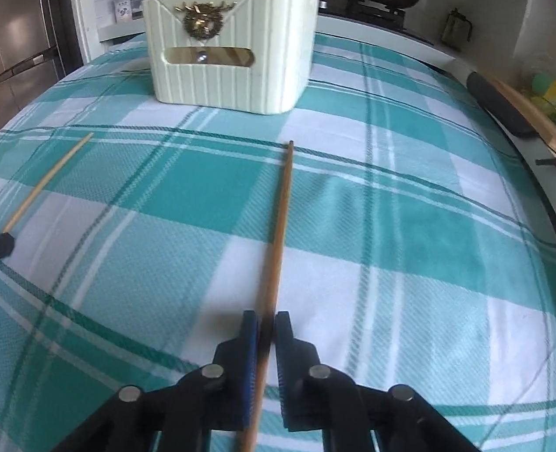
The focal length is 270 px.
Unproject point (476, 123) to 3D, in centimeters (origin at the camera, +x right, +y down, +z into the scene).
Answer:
(32.7, -17.5, 33.1)

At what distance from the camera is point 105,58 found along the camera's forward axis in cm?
43.2

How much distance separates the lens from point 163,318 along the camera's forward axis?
12.0 cm

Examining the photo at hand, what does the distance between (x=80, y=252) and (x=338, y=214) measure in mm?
169

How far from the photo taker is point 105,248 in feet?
0.46

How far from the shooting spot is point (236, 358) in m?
0.08

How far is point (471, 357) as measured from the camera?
0.377ft

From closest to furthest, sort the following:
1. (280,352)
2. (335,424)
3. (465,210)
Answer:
1. (335,424)
2. (280,352)
3. (465,210)

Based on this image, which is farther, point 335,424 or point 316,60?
point 316,60

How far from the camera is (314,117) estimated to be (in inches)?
9.92

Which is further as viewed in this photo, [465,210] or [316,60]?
[316,60]

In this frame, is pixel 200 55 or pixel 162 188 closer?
pixel 162 188

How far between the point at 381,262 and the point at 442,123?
10.51 inches

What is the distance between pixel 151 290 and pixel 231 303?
0.04 meters

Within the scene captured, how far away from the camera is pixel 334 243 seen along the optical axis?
0.519 ft

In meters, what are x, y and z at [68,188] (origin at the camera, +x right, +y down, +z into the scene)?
(-0.173, -0.036, 0.173)

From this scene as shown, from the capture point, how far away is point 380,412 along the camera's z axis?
0.06 meters

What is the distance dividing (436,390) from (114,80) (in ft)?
1.69

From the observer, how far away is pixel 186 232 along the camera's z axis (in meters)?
0.15

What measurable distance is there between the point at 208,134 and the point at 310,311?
170mm

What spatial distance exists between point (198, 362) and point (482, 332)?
16.9 centimetres

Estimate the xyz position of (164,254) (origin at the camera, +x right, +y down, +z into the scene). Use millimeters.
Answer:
(-64, 15, 143)

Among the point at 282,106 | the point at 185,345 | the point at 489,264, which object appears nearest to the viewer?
the point at 185,345
